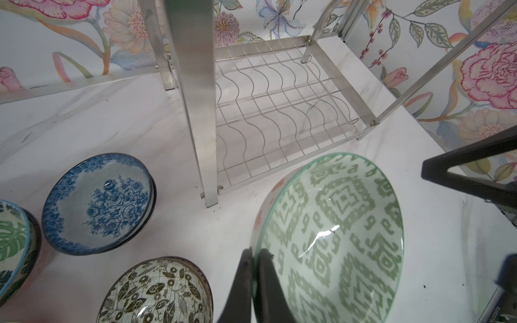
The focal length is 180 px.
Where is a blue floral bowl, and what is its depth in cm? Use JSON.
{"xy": [94, 203], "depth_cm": 25.3}
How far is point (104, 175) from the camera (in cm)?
25.7
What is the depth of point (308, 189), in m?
0.129
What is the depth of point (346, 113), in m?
0.473
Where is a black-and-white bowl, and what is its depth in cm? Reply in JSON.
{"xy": [159, 291], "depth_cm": 23.0}
